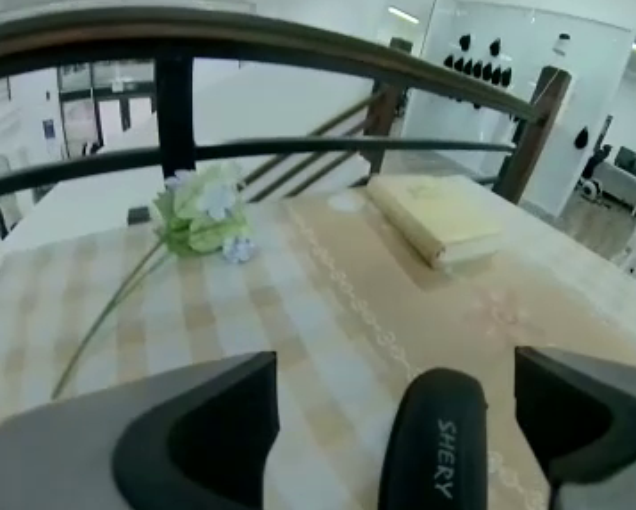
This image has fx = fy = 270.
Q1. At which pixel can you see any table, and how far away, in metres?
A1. (321, 280), 0.33 m

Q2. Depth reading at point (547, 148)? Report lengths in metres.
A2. 2.21

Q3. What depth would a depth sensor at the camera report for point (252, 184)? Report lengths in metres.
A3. 2.11

